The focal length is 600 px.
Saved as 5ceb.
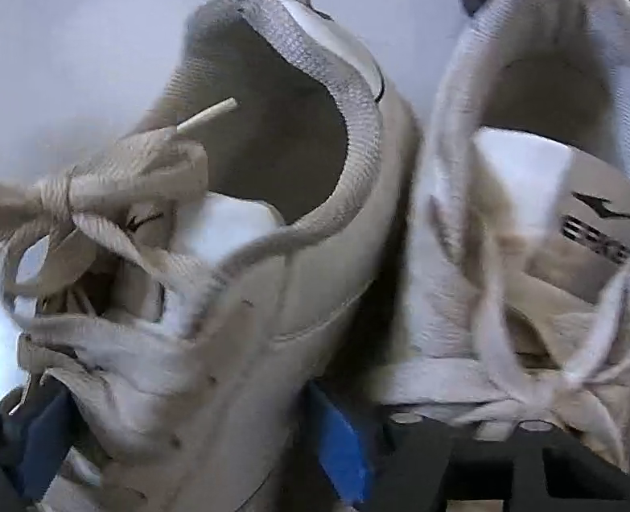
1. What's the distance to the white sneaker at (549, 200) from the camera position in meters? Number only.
0.147
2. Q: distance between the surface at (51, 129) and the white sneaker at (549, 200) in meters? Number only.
0.265
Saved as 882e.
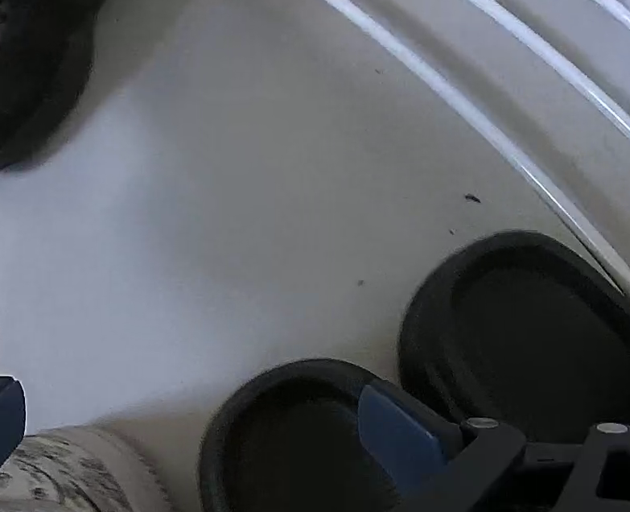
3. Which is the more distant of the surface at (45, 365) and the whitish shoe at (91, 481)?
surface at (45, 365)
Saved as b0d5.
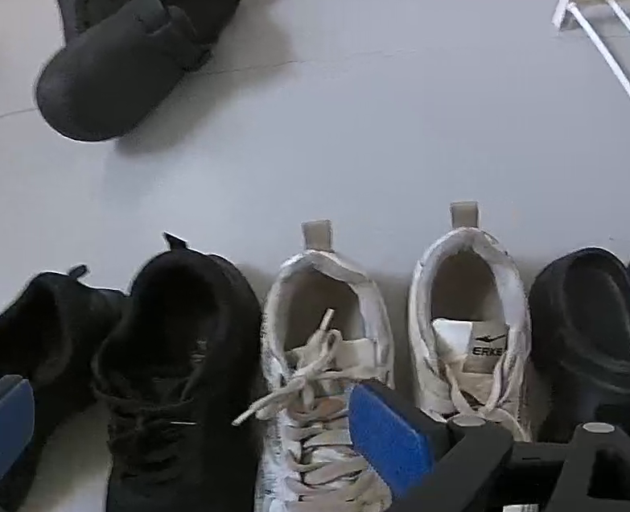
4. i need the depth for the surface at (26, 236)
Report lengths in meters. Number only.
0.597
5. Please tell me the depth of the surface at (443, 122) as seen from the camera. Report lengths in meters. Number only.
0.613
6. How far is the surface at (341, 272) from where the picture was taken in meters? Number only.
0.436
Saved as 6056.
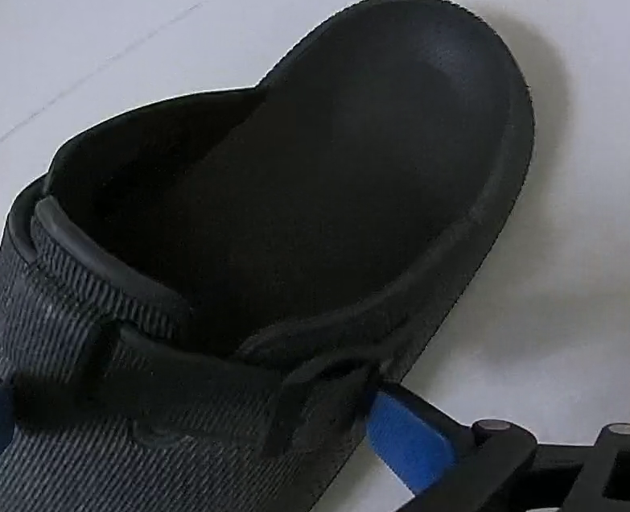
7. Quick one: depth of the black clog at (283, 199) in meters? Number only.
0.183
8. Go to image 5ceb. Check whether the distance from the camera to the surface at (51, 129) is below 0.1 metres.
No.
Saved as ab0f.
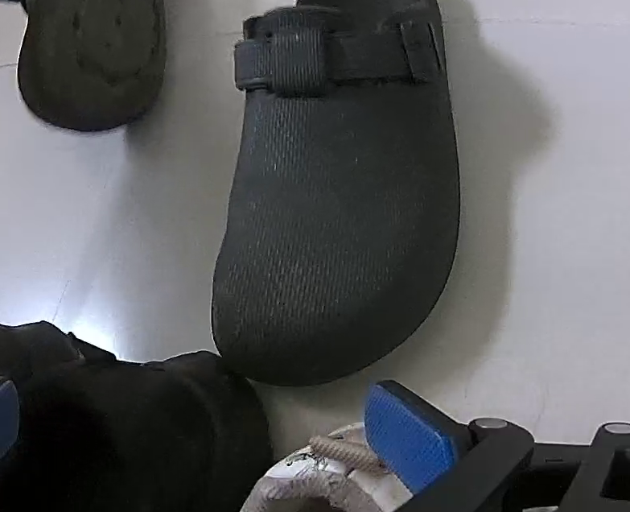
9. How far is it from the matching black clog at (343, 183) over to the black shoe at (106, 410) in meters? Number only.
0.139
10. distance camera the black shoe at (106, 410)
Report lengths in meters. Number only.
0.209
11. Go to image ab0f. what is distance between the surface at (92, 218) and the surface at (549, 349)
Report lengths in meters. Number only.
0.301
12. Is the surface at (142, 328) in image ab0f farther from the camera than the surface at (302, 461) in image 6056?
Yes.
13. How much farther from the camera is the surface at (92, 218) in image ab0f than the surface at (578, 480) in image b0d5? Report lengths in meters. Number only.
0.313
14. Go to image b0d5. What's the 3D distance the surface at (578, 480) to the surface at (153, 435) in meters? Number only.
0.363
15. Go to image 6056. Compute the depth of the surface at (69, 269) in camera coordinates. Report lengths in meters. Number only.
0.112
